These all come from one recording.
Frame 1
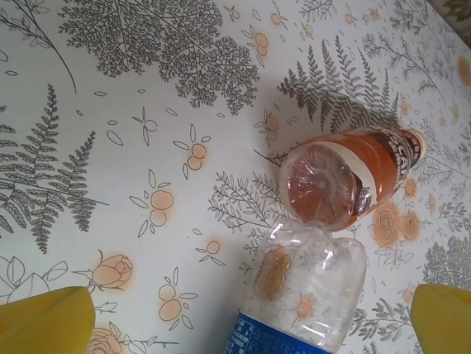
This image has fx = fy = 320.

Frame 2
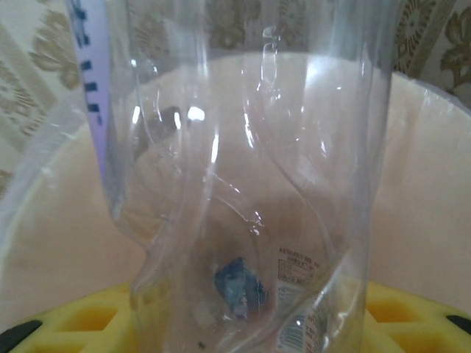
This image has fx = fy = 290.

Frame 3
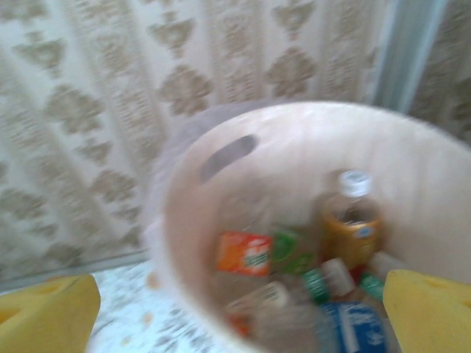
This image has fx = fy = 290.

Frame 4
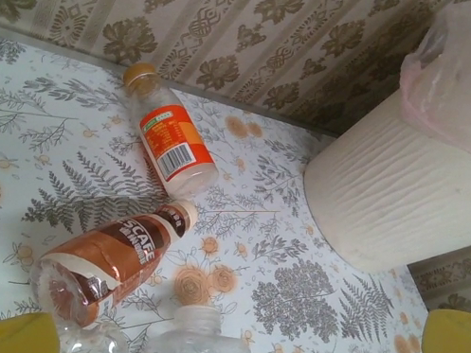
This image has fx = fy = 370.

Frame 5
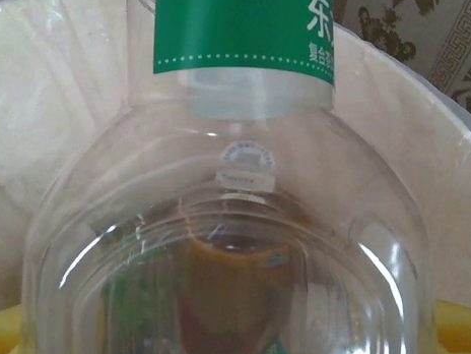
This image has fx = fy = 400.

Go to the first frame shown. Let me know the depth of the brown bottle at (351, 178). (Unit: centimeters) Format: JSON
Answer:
{"answer_cm": 17.1}
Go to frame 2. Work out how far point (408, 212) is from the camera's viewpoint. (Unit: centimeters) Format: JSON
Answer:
{"answer_cm": 21.3}
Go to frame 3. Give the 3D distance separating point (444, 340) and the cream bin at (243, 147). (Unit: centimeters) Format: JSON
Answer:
{"answer_cm": 27.4}
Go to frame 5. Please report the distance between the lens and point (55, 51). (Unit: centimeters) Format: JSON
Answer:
{"answer_cm": 18.4}
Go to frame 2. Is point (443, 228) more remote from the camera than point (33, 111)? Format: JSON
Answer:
{"answer": false}
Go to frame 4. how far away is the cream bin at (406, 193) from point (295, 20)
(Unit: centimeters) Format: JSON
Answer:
{"answer_cm": 27.1}
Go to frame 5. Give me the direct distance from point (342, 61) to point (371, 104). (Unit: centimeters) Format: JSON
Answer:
{"answer_cm": 1.9}
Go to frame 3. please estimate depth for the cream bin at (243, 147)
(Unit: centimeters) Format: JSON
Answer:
{"answer_cm": 32.9}
